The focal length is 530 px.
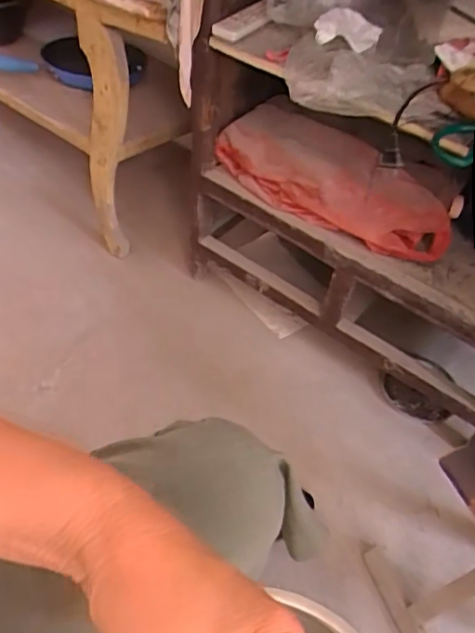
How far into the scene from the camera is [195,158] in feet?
3.084

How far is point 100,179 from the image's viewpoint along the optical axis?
1019 millimetres

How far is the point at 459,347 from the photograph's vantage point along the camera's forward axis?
3.536 feet

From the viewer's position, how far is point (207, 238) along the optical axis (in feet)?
3.406

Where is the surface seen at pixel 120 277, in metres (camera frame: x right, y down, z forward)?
(-0.237, -0.078, 1.079)

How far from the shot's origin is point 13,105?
110.9cm

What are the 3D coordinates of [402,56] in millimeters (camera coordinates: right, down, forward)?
(224, -353, 724)

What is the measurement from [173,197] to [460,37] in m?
0.631

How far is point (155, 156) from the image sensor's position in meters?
1.437

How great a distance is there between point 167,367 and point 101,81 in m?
0.495

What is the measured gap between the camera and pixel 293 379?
962 mm

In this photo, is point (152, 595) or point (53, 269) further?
point (53, 269)

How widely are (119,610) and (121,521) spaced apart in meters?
0.032

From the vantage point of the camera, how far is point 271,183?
2.887ft

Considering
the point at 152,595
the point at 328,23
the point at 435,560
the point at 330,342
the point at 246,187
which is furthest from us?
the point at 330,342

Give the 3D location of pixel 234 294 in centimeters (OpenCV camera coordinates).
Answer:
(-0.6, -4.4, 106.7)

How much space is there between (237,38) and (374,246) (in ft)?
1.190

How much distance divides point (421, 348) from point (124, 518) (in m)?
0.999

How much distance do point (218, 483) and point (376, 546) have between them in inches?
22.02

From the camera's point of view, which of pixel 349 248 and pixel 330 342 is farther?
pixel 330 342

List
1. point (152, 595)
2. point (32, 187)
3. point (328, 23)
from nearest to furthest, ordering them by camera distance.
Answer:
point (152, 595), point (328, 23), point (32, 187)

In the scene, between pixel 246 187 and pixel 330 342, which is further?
pixel 330 342

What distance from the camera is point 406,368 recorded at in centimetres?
89.3
